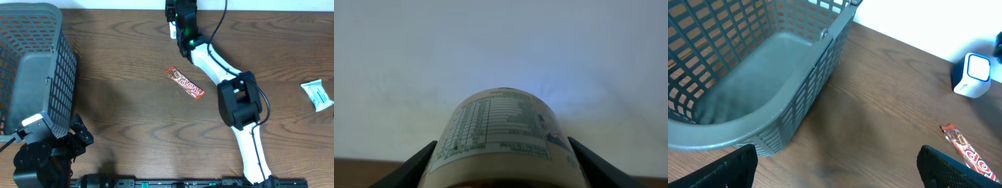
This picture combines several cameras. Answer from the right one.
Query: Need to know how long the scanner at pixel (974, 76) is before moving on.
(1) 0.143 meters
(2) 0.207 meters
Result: (1)
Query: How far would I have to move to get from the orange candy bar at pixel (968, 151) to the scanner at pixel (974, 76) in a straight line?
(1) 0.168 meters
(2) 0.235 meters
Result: (2)
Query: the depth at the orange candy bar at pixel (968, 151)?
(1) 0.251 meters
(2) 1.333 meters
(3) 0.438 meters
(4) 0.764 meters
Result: (3)
